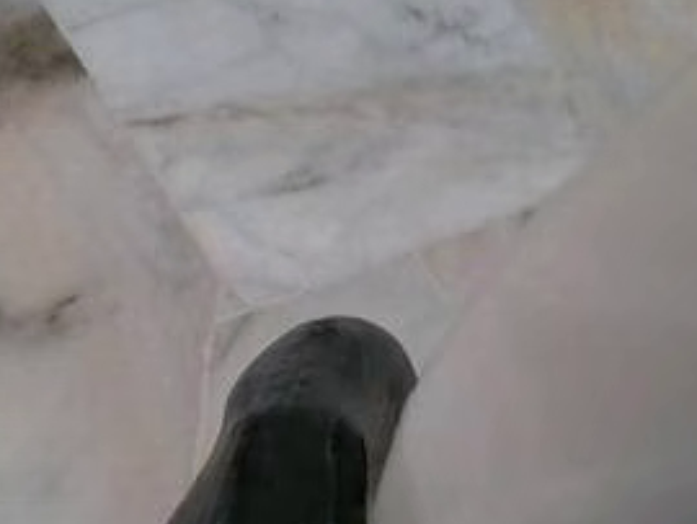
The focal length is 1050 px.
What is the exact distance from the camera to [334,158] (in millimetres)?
910

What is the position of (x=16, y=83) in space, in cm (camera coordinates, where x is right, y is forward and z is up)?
(-28.1, 88.4, 15.0)

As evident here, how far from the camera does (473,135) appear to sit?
946 mm

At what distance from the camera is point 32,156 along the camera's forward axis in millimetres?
860

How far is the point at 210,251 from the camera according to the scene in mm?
852

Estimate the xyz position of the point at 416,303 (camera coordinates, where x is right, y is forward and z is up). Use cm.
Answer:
(5.7, 86.8, -3.5)

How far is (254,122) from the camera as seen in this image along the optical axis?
0.91 meters

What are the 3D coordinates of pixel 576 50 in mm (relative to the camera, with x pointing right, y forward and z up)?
(216, 1006, 199)

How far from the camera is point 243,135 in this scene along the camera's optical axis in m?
0.90

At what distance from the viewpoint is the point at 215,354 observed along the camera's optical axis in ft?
2.68

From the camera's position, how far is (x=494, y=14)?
3.297 feet

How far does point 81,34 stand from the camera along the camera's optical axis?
0.91m
